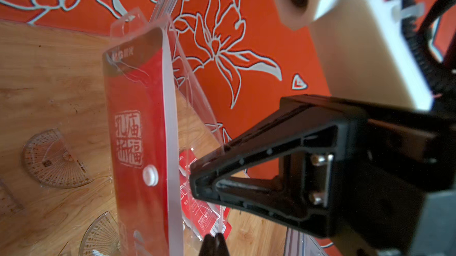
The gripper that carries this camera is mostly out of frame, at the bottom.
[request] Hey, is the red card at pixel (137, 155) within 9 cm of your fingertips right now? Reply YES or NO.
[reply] YES
